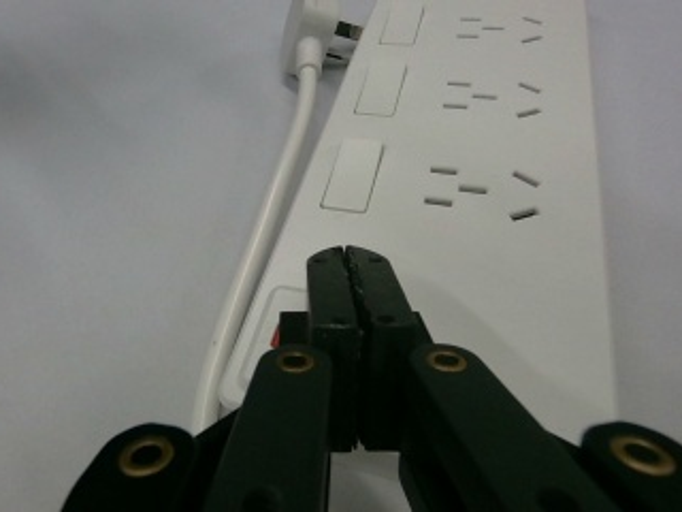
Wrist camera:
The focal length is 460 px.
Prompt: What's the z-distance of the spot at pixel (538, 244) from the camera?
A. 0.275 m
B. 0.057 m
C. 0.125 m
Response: C

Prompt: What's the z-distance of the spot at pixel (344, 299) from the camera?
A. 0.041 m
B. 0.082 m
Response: B

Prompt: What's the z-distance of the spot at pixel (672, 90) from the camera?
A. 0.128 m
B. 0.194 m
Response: B

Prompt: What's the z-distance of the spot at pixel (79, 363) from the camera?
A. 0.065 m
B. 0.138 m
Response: B

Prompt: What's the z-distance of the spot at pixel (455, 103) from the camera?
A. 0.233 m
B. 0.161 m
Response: B

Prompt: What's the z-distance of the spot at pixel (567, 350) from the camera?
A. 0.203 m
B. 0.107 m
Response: B

